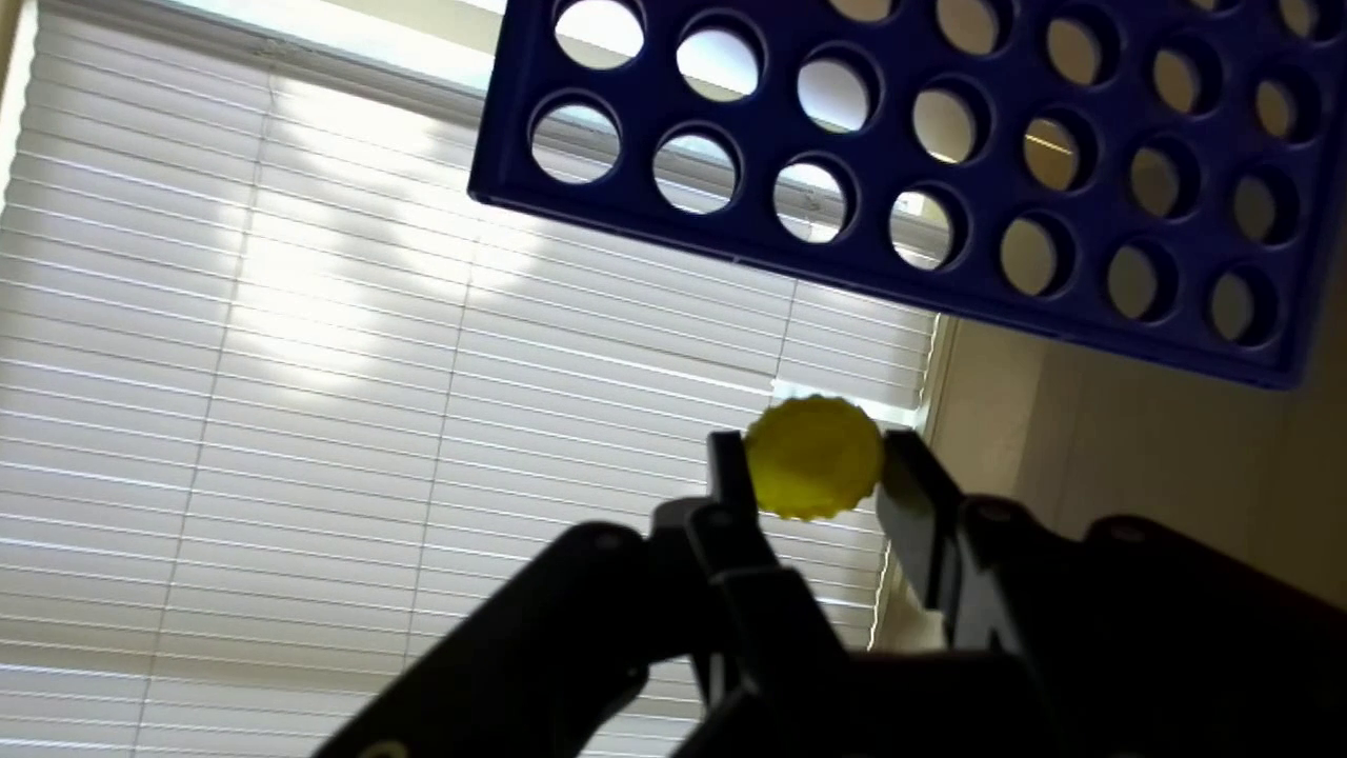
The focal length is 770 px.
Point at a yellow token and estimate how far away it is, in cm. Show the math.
Position in the image: (811, 443)
Edges: (805, 398), (824, 517)
Size in the image = sqrt((824 - 805)^2 + (517 - 398)^2) = 121 px
Physical size: about 2.5 cm
Depth = focal length * physical size / size in the image = 770 * 2.5 / 121 = 15.9 cm
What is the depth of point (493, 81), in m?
0.210
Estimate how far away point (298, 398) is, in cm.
71.1
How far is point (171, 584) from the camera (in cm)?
68.7
